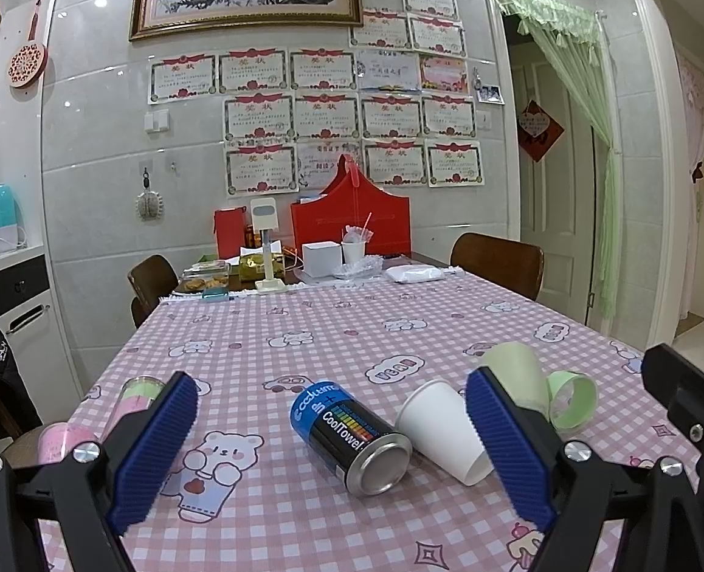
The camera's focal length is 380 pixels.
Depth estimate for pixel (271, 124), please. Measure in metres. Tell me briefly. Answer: Around 1.32 m.
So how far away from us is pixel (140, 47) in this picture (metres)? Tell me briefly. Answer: Somewhere near 1.10 m.
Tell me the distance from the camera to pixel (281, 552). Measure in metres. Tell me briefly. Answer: Close to 0.22 m.
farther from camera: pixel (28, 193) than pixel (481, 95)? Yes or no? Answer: No
